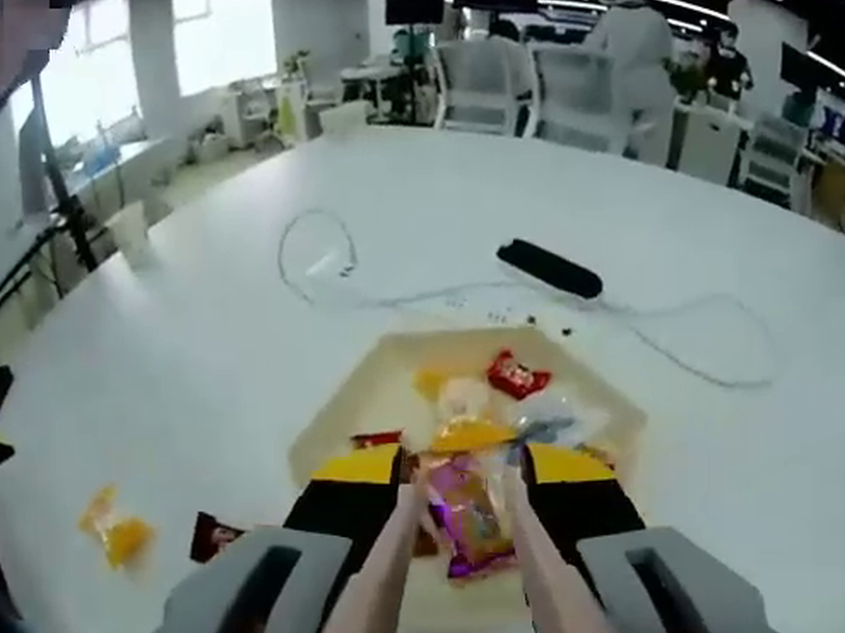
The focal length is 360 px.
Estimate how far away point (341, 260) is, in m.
0.35
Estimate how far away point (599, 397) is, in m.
0.21
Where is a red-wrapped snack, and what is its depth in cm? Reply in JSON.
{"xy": [505, 375], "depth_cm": 22.5}
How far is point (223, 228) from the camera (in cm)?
42.0
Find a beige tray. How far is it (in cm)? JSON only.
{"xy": [377, 401], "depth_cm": 22.1}
